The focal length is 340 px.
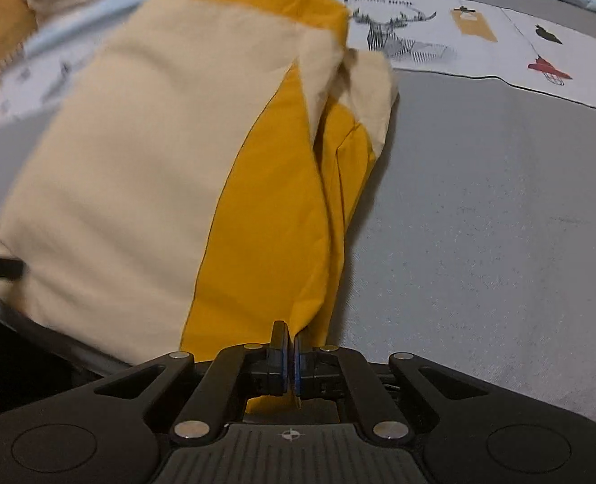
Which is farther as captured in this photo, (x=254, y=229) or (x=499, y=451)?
(x=254, y=229)

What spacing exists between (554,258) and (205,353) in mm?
258

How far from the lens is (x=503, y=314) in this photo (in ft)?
0.647

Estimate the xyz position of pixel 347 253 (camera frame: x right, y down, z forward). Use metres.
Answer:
(0.035, 0.008, 0.237)

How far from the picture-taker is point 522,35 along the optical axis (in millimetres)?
390

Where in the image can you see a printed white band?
(497, 44)

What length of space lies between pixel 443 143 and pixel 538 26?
0.467 meters

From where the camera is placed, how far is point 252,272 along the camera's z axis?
0.165 metres

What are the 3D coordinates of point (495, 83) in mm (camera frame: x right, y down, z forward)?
(237, -192, 323)

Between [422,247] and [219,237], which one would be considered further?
[422,247]

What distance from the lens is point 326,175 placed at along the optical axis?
0.201 metres

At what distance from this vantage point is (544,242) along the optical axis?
21.9cm

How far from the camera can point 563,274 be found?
0.665 ft

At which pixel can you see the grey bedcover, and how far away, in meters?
(497,230), 0.229 meters

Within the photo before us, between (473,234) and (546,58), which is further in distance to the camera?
(546,58)

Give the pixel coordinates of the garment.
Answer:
(128, 166)

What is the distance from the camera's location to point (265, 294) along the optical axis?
0.161m

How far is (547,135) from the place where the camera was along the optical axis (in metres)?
0.274

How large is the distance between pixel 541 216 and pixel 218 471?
0.957 ft

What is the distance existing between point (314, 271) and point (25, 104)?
2.467ft
